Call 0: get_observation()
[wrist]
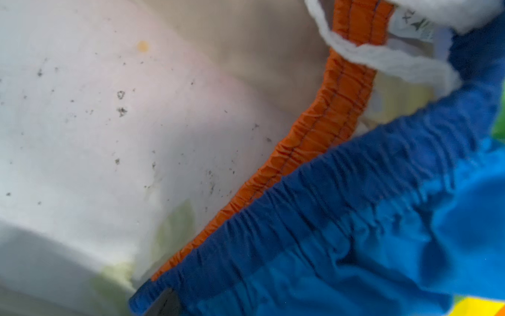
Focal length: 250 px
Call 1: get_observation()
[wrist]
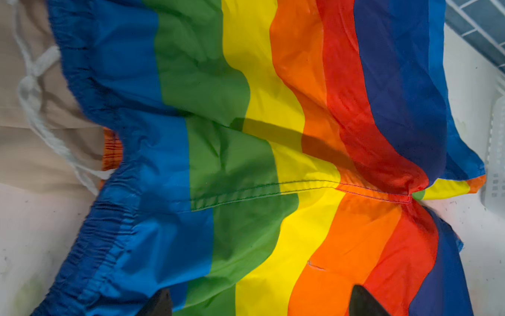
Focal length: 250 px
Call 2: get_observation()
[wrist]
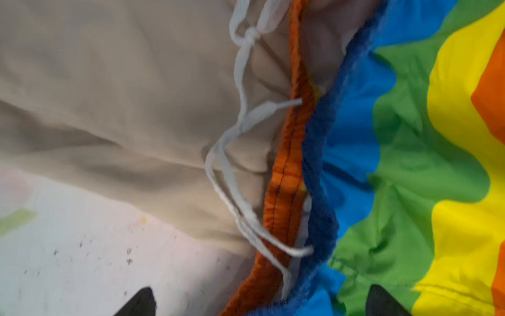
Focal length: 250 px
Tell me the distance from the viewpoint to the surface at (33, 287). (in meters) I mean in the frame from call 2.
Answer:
around 0.158 metres
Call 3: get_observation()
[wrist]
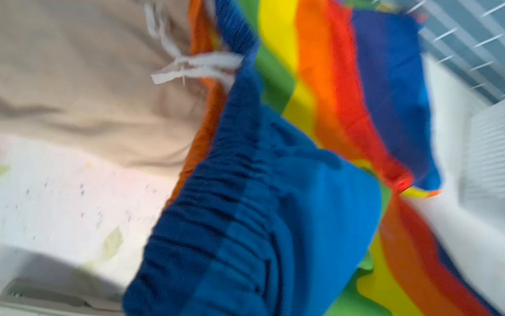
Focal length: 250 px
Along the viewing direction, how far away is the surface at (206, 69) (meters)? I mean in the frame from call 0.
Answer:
around 0.111 metres
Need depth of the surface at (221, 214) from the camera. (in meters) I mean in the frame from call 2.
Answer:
around 0.172 metres
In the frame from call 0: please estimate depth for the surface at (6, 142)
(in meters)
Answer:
around 0.097 metres
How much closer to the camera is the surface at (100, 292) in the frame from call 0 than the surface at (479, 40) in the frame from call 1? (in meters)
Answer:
0.337 metres
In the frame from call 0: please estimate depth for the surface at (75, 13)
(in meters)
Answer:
around 0.096 metres
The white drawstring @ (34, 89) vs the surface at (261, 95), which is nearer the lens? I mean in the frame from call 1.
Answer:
the white drawstring @ (34, 89)
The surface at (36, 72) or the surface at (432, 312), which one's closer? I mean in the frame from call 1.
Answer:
the surface at (36, 72)
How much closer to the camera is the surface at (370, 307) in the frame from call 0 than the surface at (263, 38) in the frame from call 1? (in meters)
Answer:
0.185 metres
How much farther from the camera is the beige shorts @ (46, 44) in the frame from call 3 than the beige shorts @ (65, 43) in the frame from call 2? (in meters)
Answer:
0.116 metres
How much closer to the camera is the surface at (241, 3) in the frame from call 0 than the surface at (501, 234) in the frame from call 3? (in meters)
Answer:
0.474 metres
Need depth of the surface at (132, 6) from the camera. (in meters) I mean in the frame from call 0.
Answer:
around 0.100 metres
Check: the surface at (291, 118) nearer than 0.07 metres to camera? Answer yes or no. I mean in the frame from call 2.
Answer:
no
